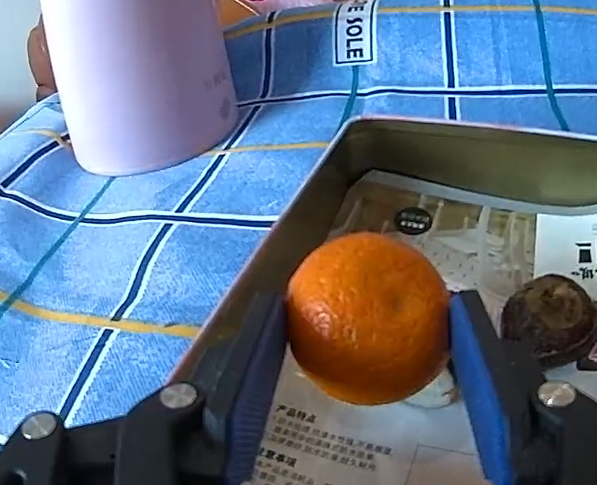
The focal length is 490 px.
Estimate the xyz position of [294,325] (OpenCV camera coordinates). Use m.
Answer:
(-0.001, 0.020, 0.118)

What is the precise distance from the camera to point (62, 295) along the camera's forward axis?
0.240m

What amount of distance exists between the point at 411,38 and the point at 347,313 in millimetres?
310

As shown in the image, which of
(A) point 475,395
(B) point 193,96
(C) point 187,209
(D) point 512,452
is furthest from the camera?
(B) point 193,96

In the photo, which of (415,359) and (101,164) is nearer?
(415,359)

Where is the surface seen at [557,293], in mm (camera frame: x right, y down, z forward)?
(94, 21, 158)

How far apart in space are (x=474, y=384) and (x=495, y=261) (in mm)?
129

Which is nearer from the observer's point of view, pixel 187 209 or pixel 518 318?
pixel 518 318

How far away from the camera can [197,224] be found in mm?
264

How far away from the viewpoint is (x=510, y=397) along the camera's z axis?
0.078m

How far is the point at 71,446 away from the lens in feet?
0.250

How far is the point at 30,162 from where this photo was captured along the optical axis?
329 millimetres

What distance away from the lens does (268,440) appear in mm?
162

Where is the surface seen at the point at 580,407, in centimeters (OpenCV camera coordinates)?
(4.8, 3.1, 7.1)

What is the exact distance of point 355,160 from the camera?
248 millimetres

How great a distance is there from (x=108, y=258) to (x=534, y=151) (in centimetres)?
23.1

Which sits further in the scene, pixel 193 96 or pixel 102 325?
pixel 193 96

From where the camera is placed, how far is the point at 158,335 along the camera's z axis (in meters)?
0.209

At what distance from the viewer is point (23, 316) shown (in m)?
0.228

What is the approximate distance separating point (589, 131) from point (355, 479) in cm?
26.8

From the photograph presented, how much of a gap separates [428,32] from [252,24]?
16.1 centimetres

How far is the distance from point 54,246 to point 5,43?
190.8 centimetres

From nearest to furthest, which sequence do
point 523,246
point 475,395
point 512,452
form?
point 512,452, point 475,395, point 523,246
